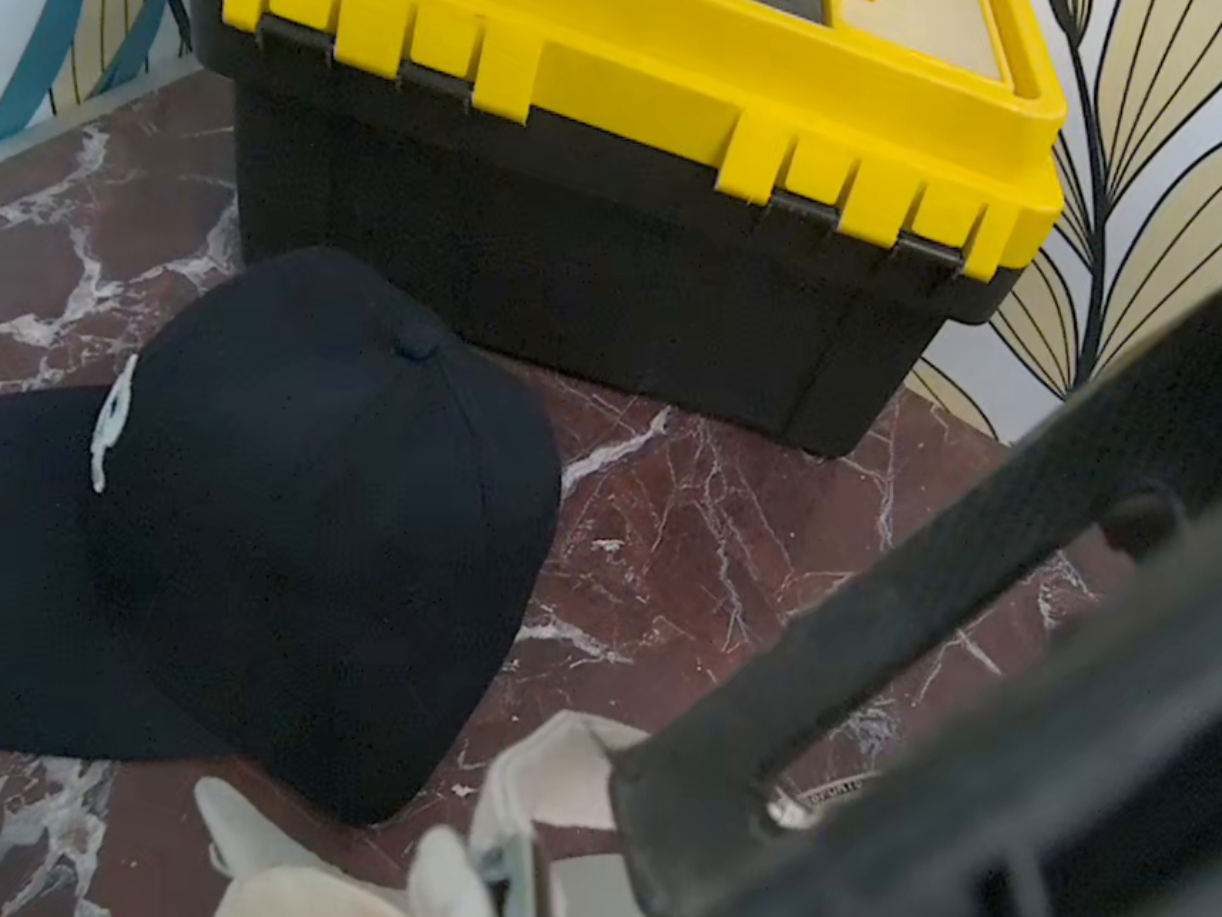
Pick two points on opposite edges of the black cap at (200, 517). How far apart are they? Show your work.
Real span ≈ 16.3 cm
Edges: (149, 758), (255, 267)
Span in the image = sqrt((255 - 149)^2 + (758 - 267)^2) = 502 px
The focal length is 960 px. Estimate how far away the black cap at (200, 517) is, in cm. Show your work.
Distance from the camera = focal length * real span / span in the image = 960 * 16.3 / 502 = 31.2 cm
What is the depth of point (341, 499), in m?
0.287
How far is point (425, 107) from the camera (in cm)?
38.1
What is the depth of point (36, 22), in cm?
51.2
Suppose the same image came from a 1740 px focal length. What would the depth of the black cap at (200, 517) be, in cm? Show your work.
Distance from the camera = focal length * real span / span in the image = 1740 * 16.3 / 502 = 56.5 cm
